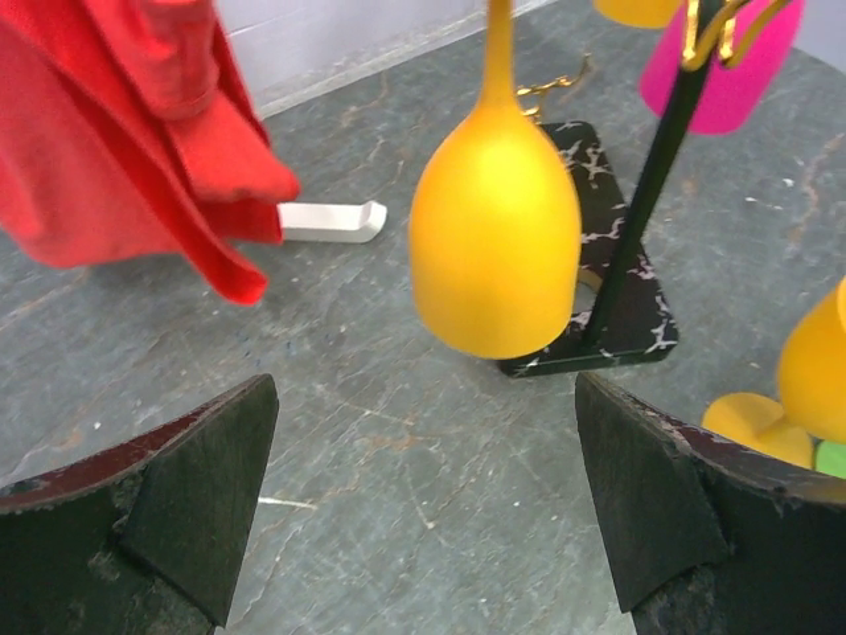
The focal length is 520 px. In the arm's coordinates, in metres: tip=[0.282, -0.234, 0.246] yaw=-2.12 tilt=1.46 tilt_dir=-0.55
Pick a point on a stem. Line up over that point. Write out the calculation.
Stem: pixel (497, 85)
Where the gripper would land: (441, 534)
Offset right in the image ~ 0.027 m
Offset up in the image ~ 0.095 m
Image right, in the arm's axes = (cos(yaw), sin(yaw)) = (cos(-2.12), sin(-2.12)) = (-0.522, -0.853)
Image up, in the arm's axes = (-sin(yaw), cos(yaw)) = (0.853, -0.522)
Move = offset right * image right + offset up * image up = 0.027 * (-0.522, -0.853) + 0.095 * (0.853, -0.522) = (0.067, -0.073) m
Goal = tip + move = (0.282, -0.234) + (0.067, -0.073) = (0.349, -0.307) m
Distance to move = sqrt(0.067**2 + (-0.073)**2) = 0.099 m
Lined up before the move (within 0.02 m)? 0.099 >= 0.02, so no
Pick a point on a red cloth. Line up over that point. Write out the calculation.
Red cloth: pixel (136, 152)
Where the gripper would land: (441, 534)
Offset right in the image ~ -0.137 m
Offset up in the image ~ 0.133 m
Image right, in the arm's axes = (cos(yaw), sin(yaw)) = (cos(-2.12), sin(-2.12)) = (-0.522, -0.853)
Image up, in the arm's axes = (-sin(yaw), cos(yaw)) = (0.853, -0.522)
Move = offset right * image right + offset up * image up = -0.137 * (-0.522, -0.853) + 0.133 * (0.853, -0.522) = (0.185, 0.047) m
Goal = tip + move = (0.282, -0.234) + (0.185, 0.047) = (0.467, -0.187) m
Distance to move = sqrt(0.185**2 + 0.047**2) = 0.191 m
Lined up before the move (within 0.02 m)? 0.191 >= 0.02, so no
